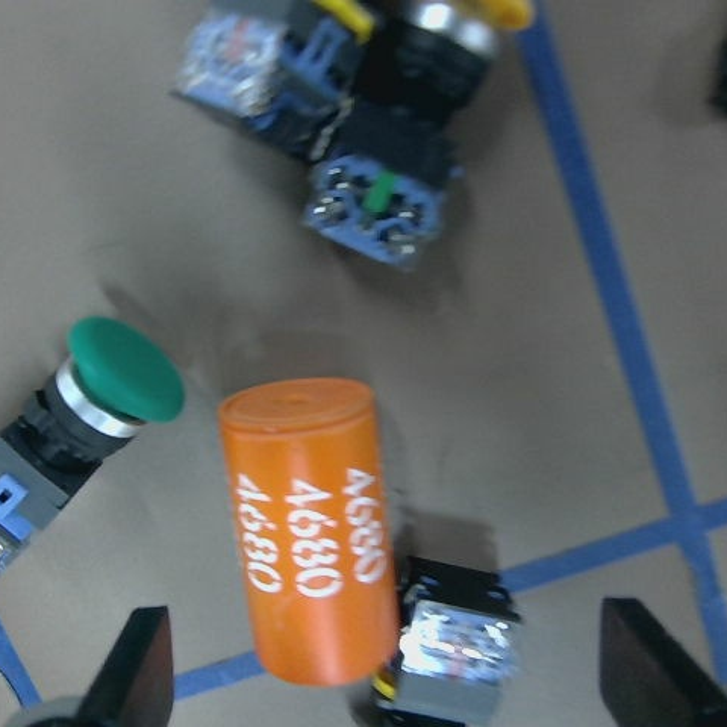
Question: From this photo, how wide is the green button at 127,374?
Answer: around 3.5 cm

Question: Camera-to-green button at 127,374 range?
Answer: around 19.4 cm

